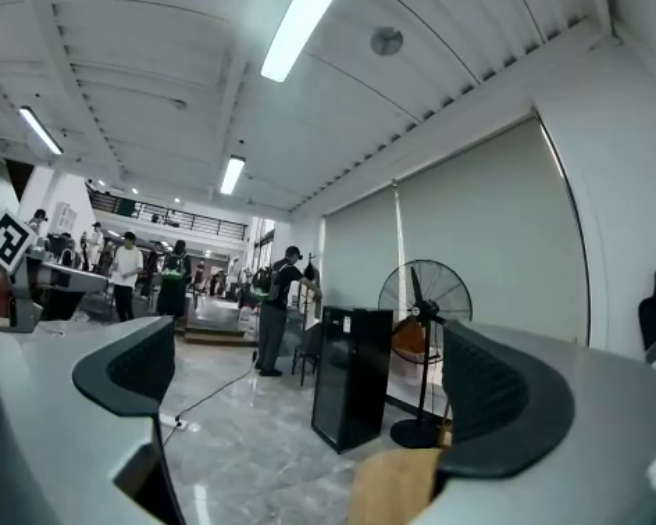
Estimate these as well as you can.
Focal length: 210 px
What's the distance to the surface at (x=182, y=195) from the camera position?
132.1 inches
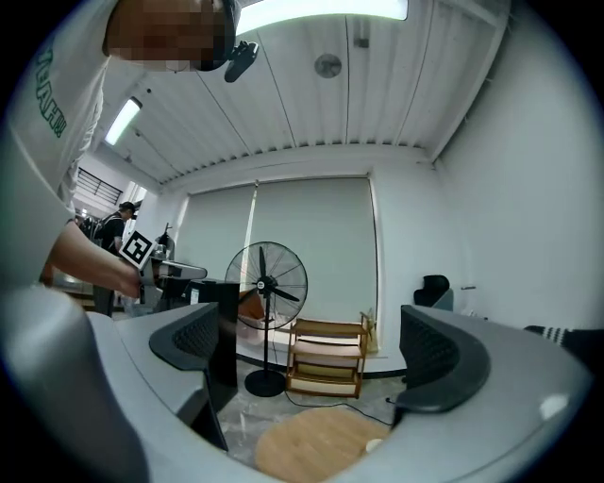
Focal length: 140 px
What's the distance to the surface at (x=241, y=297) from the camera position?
44.5 inches
